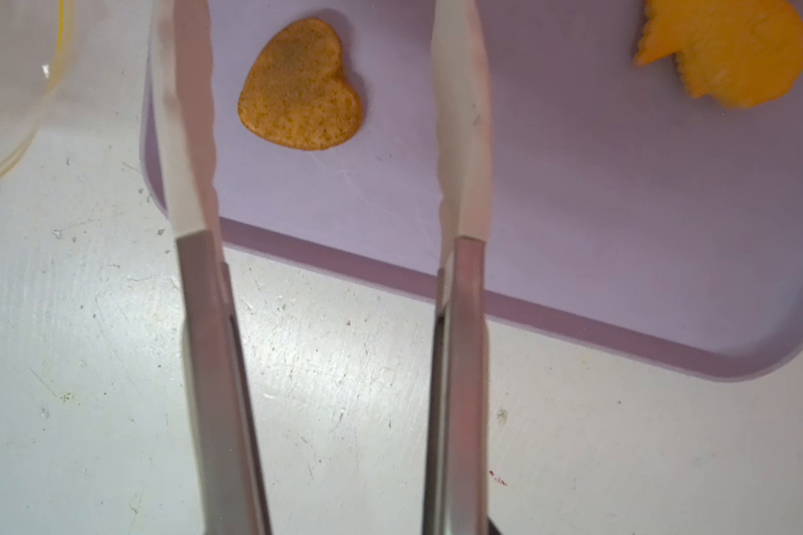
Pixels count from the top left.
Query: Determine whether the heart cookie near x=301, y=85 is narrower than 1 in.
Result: No
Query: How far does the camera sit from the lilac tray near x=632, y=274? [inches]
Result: 8.2 in
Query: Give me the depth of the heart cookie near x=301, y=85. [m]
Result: 0.193 m
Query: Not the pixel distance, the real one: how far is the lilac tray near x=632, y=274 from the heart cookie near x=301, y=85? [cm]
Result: 17.5 cm
